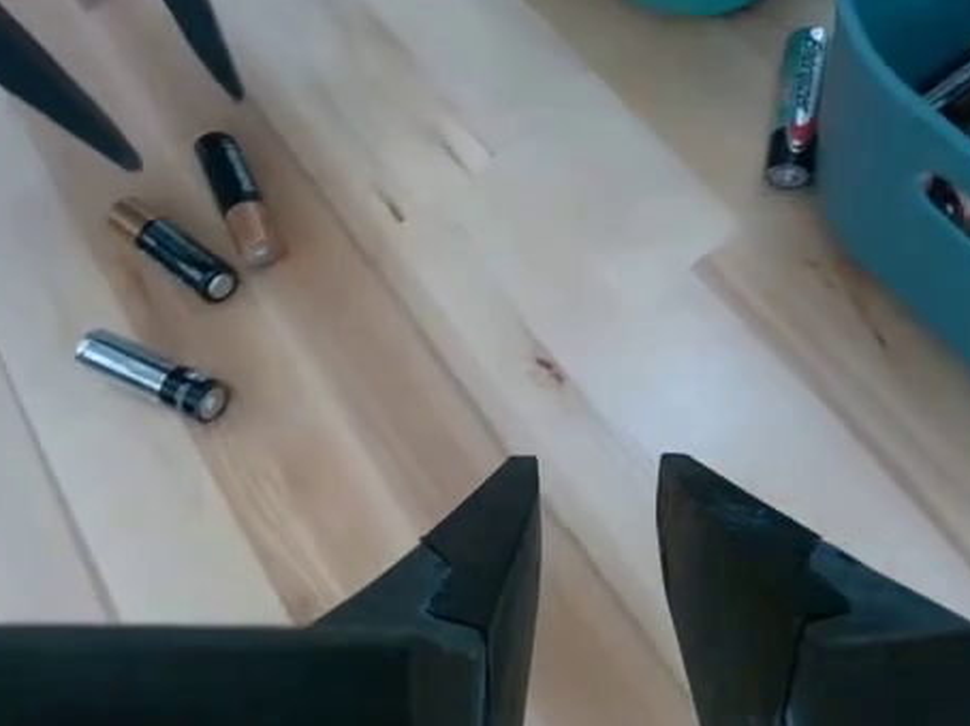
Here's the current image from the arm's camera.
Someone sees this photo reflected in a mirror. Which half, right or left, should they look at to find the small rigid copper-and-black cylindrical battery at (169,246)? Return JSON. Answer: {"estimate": "right"}
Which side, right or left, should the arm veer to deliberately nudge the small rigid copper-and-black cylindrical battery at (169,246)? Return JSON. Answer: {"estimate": "left"}
